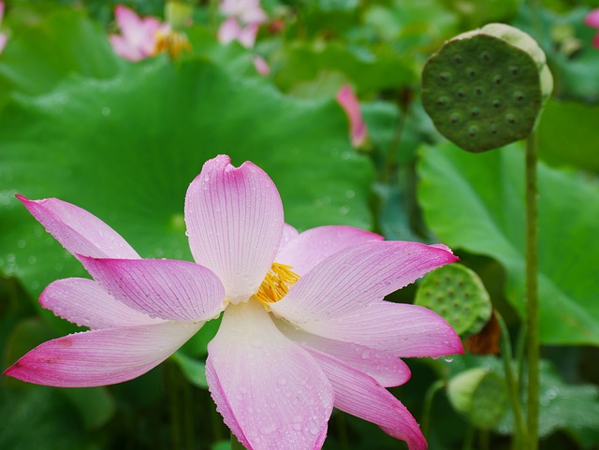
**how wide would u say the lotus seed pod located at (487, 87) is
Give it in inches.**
Approximately 3.3 in.

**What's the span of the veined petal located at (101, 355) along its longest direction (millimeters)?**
I'd put the veined petal located at (101, 355) at 110 mm.

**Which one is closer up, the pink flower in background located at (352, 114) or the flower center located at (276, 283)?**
The nearer one is the flower center.

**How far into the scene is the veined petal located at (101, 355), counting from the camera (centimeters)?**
It's 61.0 cm away.

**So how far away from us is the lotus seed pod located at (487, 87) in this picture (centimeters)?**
73.2 cm or so.

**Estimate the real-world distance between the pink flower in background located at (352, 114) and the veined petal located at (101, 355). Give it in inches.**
Just about 31.5 in.

